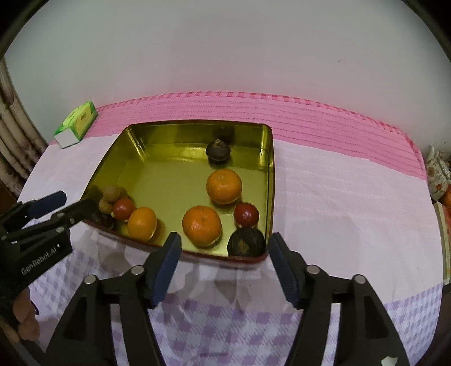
At what distance from the camera does the square gold-coloured metal tray appear?
1: 0.068 meters
2: 0.263 meters
3: 0.516 meters
4: 0.134 meters
2
At what distance from the camera does the orange at x=224, y=186 appear?
1: 0.315 meters
2: 0.194 meters
2
At what distance from the camera does the red tomato at x=124, y=207 appear?
1: 0.420 meters
2: 0.285 meters
3: 0.194 meters
3
What gripper opening do I need for the orange at x=224, y=186?
1: 0.041 meters
2: 0.019 meters
1
